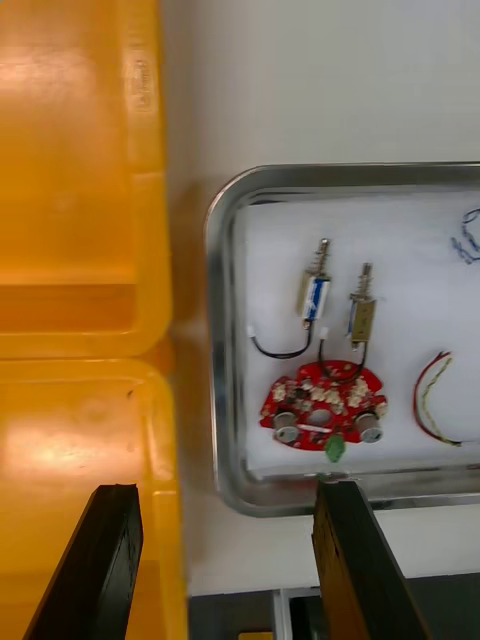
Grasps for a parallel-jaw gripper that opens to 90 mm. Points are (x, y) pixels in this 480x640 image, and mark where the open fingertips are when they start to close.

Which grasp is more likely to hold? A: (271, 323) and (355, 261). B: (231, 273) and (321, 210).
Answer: A

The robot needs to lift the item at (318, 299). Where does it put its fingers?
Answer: [[285, 284], [339, 288]]

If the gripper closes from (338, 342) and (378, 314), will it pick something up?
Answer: No

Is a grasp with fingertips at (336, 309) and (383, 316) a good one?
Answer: Yes

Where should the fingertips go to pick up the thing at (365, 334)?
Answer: [[339, 321], [379, 322]]

